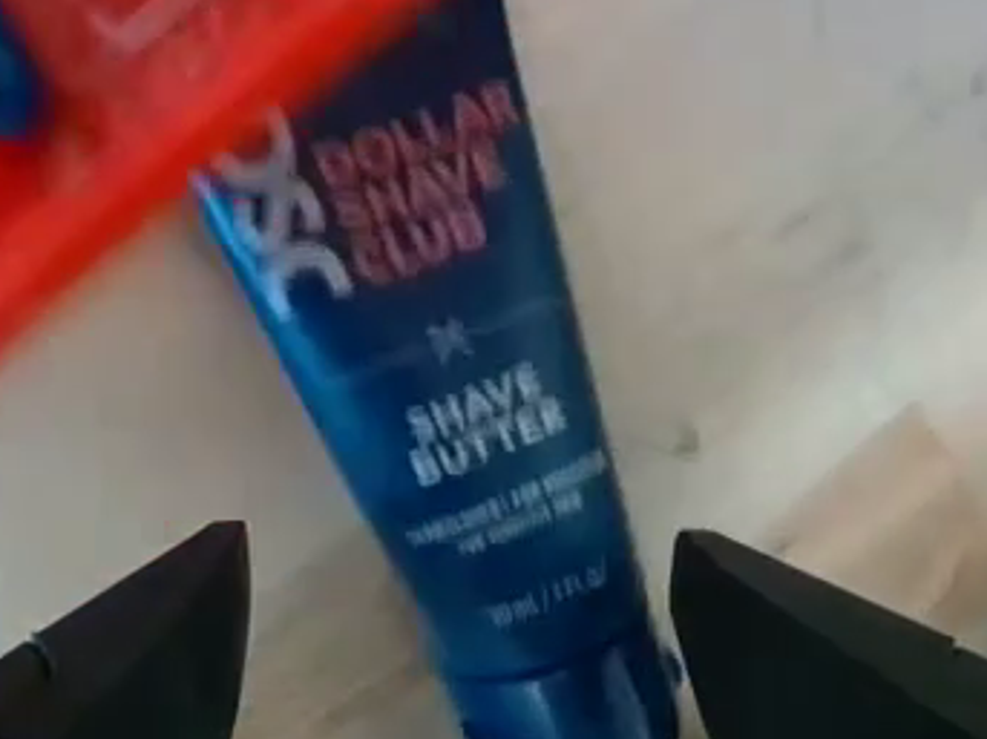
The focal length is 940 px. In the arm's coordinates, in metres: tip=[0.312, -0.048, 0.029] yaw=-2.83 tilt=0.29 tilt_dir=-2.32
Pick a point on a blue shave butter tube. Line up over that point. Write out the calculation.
Blue shave butter tube: at (444, 424)
Where the gripper would land: (464, 565)
Error right in the picture ≈ -0.003 m
Error up in the picture ≈ 0.017 m
Picture right, in the arm's axes = (cos(yaw), sin(yaw)) = (cos(-2.83), sin(-2.83)) = (-0.952, -0.307)
Picture up, in the arm's axes = (-sin(yaw), cos(yaw)) = (0.307, -0.952)
Move = error right · picture right + error up · picture up = -0.003 · (-0.952, -0.307) + 0.017 · (0.307, -0.952) = (0.008, -0.015) m
Goal = tip + move = (0.312, -0.048) + (0.008, -0.015) = (0.320, -0.063) m
Length of the move = √(0.008² + (-0.015)²) = 0.017 m
Lined up before the move (within 0.02 m)? 0.017 < 0.02, so yes
